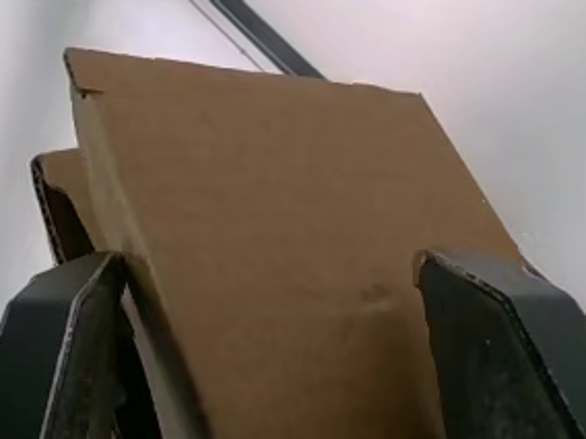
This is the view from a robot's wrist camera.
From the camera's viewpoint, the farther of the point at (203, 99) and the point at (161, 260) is the point at (203, 99).
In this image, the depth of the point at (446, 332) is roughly 3.5 inches.
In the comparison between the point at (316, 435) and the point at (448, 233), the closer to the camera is the point at (316, 435).
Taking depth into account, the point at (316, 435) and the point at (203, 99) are 2.0 inches apart.
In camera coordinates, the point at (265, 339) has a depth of 3.7 inches.
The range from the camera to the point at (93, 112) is 4.1 inches.
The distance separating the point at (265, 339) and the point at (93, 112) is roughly 1.5 inches.
